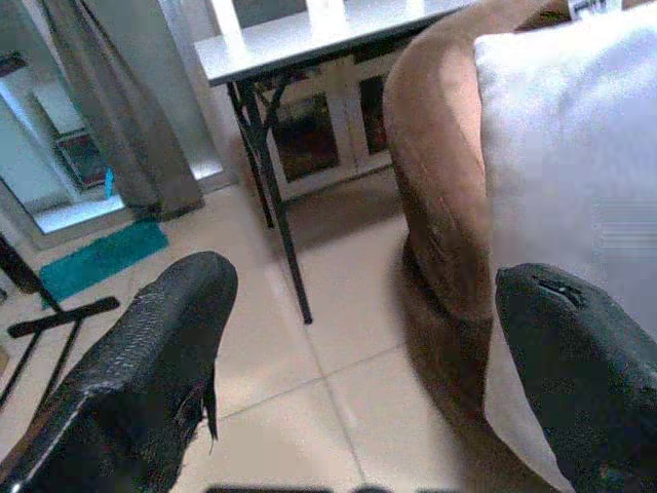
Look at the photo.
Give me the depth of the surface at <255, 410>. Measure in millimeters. 1012 millimeters.
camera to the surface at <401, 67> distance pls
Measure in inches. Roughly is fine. 28 inches.
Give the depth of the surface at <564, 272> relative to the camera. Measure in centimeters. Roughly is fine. 9 centimeters.
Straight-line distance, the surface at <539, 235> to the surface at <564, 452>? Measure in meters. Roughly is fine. 0.26 meters.
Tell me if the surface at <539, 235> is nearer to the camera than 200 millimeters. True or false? False.
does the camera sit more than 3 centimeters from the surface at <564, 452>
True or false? True.
